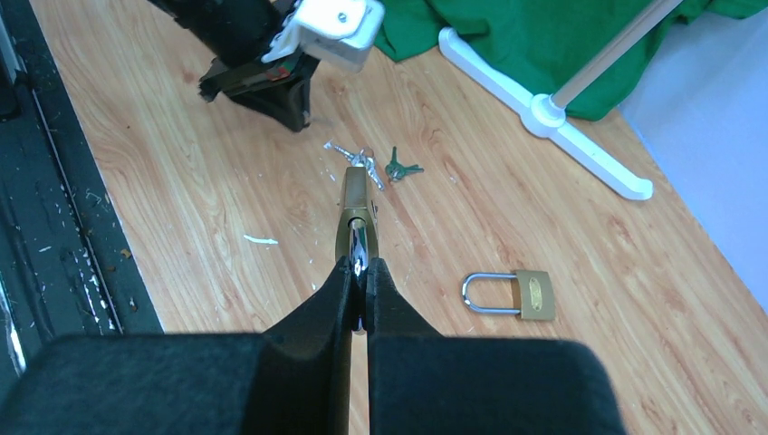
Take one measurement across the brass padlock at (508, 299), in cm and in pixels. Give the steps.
True size: about 4.6 cm
Opposite edges: (508, 274), (508, 314)
Size in the image = 314 - 274 = 40 px
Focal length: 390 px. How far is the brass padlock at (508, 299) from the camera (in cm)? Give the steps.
Distance from the camera = focal length * true size / size in the image = 390 * 4.6 / 40 = 44.8 cm
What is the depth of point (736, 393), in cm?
49.5
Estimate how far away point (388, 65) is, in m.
0.527
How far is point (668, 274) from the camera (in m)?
0.534
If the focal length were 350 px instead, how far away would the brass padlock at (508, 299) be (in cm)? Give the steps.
Distance from the camera = focal length * true size / size in the image = 350 * 4.6 / 40 = 40.2 cm
